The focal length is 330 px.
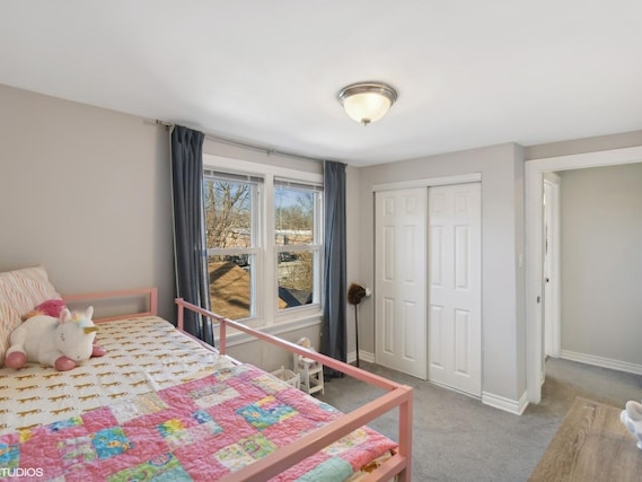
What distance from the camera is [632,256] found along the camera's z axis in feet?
11.7

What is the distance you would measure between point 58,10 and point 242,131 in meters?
1.42

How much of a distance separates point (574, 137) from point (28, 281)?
3.84 metres

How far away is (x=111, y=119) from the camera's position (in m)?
2.14

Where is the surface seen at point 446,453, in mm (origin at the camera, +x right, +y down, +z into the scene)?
(849, 1444, 2294)

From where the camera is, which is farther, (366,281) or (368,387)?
(366,281)

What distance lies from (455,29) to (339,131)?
1.33 m

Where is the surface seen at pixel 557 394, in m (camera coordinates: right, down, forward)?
(2.21, 1.43, 3.18)

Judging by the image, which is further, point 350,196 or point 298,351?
point 350,196

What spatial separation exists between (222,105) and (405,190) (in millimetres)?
2176

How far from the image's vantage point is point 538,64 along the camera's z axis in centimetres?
159

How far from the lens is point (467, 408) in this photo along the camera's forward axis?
2912 millimetres

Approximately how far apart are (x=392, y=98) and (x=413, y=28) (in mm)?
561

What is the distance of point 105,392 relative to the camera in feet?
4.16

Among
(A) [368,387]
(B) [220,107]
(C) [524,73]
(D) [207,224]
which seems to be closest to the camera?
(C) [524,73]

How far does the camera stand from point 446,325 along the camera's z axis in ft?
10.9

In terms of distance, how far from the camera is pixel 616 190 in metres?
3.65

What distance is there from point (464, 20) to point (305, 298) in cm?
280

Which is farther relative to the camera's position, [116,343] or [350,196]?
[350,196]

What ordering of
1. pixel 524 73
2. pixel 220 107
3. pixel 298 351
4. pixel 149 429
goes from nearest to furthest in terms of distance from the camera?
pixel 149 429 < pixel 298 351 < pixel 524 73 < pixel 220 107

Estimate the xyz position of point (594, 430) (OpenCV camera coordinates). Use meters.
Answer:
(1.23, 0.86, 1.55)

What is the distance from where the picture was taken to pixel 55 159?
76.4 inches

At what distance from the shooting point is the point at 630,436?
1.50m
